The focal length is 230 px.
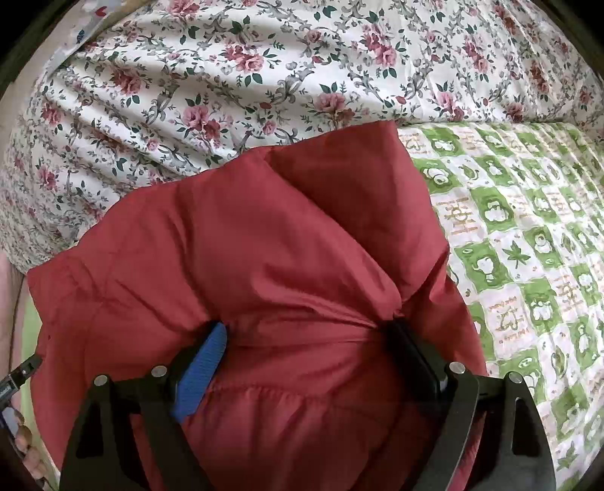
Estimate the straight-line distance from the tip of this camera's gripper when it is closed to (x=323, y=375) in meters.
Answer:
0.04

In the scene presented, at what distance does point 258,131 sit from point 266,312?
21.0cm

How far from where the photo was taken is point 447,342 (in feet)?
0.29

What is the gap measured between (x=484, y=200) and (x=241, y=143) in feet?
0.86

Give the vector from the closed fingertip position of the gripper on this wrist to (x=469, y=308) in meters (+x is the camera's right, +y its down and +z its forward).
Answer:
(0.113, -0.002, 0.001)

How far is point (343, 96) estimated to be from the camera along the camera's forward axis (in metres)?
0.19

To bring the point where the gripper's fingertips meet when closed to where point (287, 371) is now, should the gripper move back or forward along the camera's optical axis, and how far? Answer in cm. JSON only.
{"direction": "back", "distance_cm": 3.4}

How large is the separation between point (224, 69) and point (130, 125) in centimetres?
13.1

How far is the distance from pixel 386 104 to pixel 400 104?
17 mm

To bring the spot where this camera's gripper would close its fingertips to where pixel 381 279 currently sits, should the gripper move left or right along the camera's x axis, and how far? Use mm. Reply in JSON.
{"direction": "right", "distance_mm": 33}

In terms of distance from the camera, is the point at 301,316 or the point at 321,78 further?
the point at 321,78

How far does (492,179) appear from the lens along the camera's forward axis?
0.552 ft

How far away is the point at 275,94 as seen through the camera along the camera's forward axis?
0.623ft

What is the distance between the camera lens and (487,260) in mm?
143

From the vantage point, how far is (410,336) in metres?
0.09

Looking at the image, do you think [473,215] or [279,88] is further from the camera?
[279,88]

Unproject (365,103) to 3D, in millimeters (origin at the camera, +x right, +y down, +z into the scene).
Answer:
(63, -164, 200)

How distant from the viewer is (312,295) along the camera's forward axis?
10.3 cm

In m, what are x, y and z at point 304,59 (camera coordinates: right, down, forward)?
(-0.002, -0.203, 0.173)

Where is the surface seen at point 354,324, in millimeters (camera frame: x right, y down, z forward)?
(22, 31, 104)

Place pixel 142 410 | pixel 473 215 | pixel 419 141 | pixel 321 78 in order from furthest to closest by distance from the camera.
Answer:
pixel 419 141 > pixel 321 78 > pixel 473 215 > pixel 142 410

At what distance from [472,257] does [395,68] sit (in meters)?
0.22

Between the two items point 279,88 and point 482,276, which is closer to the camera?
point 482,276

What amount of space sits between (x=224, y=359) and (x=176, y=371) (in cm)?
3.7

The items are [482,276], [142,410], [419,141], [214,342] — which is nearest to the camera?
[142,410]

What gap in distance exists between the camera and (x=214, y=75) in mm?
164

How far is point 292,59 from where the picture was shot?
17.1 cm
